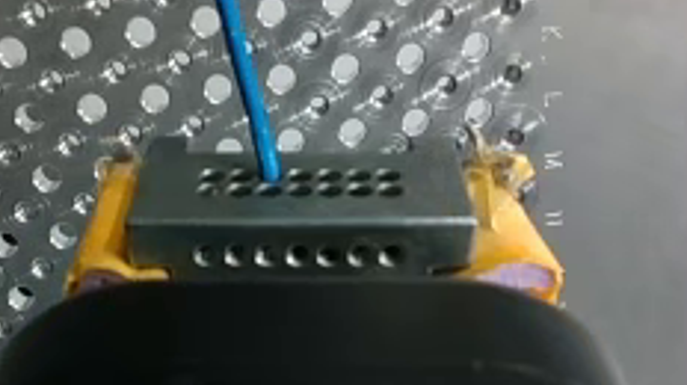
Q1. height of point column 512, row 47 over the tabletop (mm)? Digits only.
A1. 0

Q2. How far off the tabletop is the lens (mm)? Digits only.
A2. 279

